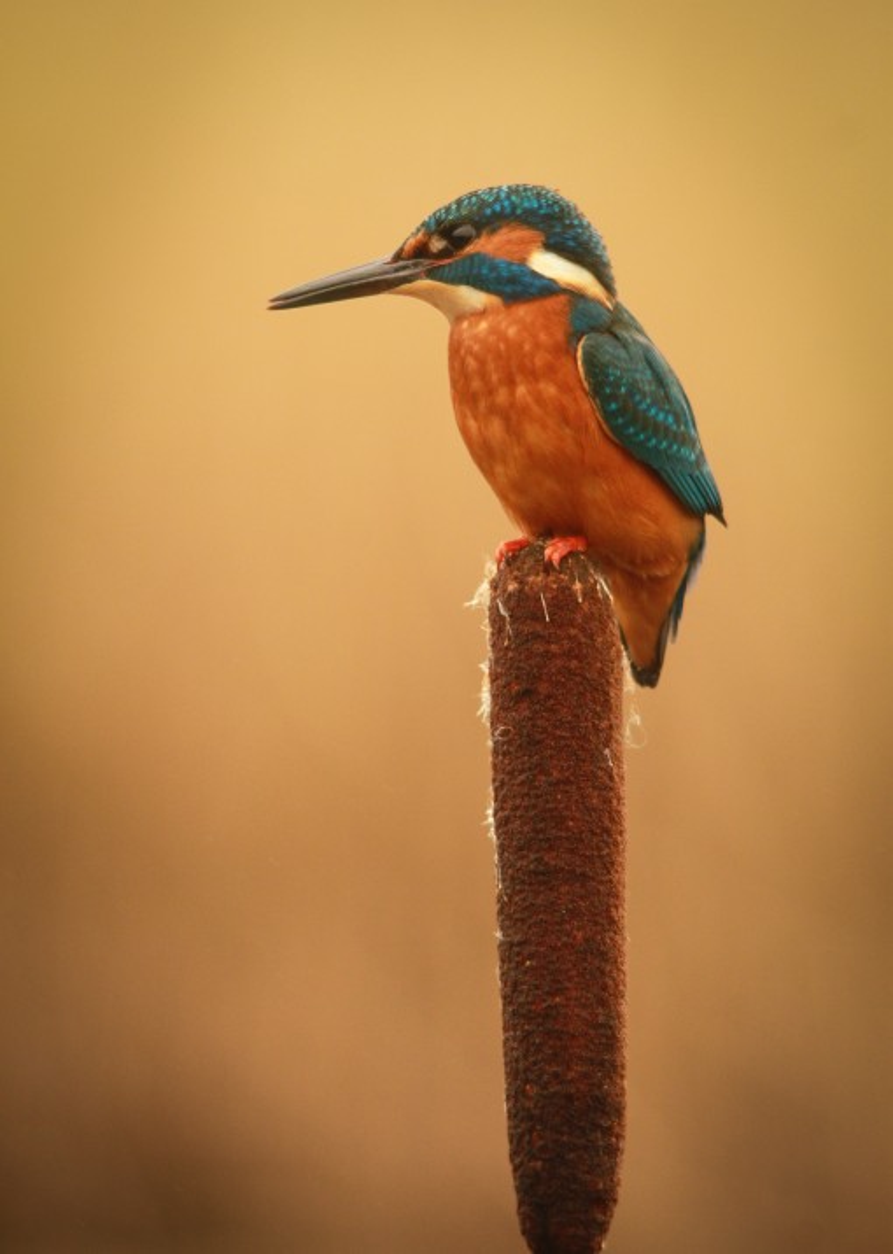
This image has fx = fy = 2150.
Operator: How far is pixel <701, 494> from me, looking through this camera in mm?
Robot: The depth is 542 millimetres.
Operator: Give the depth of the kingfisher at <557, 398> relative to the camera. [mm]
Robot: 520 millimetres, roughly.
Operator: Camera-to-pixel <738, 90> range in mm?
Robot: Close to 660 millimetres.
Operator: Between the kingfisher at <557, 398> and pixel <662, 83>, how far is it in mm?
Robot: Roughly 177 millimetres in a straight line.
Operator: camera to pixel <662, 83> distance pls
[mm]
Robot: The camera is 654 millimetres from pixel <662, 83>.
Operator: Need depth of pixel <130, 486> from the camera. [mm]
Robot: About 676 millimetres.
